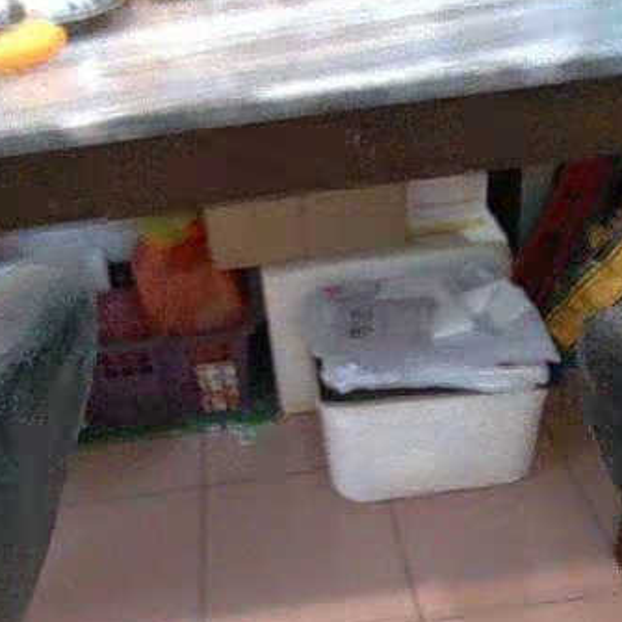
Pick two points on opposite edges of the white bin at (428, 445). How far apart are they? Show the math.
Actual span ≈ 29.1 cm
Endpoints: (328, 451), (535, 439)
Span in the image = √((535 − 328)² + (451 − 439)²) = 207 px
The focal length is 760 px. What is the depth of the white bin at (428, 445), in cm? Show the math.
Distance = focal length × actual span ÷ span in the image = 760 × 29.1 ÷ 207 = 106.8 cm
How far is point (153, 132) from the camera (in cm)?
54.7
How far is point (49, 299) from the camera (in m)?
0.089
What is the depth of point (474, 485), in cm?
110.1
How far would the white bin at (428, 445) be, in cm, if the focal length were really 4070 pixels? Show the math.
Distance = focal length × actual span ÷ span in the image = 4070 × 29.1 ÷ 207 = 572.2 cm
